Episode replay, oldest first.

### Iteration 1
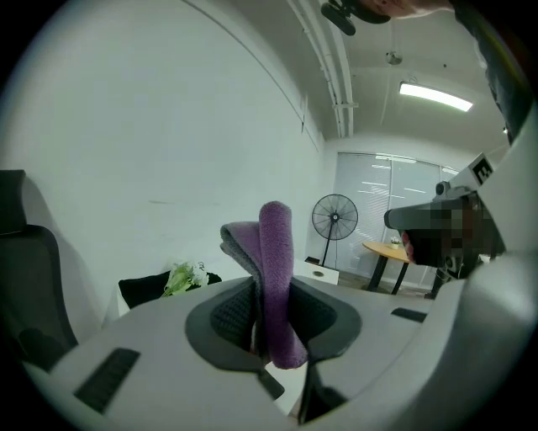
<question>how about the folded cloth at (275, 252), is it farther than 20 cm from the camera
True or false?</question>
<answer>False.</answer>
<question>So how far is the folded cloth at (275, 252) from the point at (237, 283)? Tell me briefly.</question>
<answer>Close to 3.8 cm.</answer>
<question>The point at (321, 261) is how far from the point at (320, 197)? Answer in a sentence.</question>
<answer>They're about 132.6 cm apart.</answer>
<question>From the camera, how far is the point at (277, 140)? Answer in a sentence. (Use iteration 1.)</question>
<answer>The point at (277, 140) sits about 95.1 cm away.</answer>
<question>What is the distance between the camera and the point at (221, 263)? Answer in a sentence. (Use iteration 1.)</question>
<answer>It's roughly 69.3 cm from the lens.</answer>

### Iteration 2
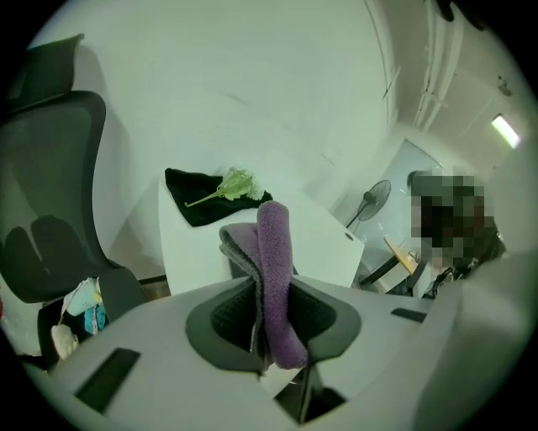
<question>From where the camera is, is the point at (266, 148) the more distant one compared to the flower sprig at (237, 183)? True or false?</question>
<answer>True.</answer>
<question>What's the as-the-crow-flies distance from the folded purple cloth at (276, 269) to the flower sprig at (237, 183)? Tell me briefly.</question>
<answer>About 36.7 cm.</answer>
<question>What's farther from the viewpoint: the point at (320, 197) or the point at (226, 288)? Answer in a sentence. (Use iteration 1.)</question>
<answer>The point at (320, 197) is further away.</answer>
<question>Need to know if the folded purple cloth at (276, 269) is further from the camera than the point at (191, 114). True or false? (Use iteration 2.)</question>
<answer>False.</answer>
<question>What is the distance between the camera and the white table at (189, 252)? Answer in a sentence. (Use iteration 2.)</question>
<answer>The white table at (189, 252) sits about 21.8 cm away.</answer>
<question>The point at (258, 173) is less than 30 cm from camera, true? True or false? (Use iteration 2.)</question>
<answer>False.</answer>
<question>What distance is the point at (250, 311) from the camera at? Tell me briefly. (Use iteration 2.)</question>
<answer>Somewhere near 8.8 cm.</answer>
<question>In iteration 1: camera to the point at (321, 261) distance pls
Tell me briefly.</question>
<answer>Maybe 247.2 cm.</answer>
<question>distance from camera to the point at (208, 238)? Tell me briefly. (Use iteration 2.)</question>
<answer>About 26.4 cm.</answer>
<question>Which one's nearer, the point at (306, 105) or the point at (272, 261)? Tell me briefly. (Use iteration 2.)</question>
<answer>The point at (272, 261), by the look of it.</answer>
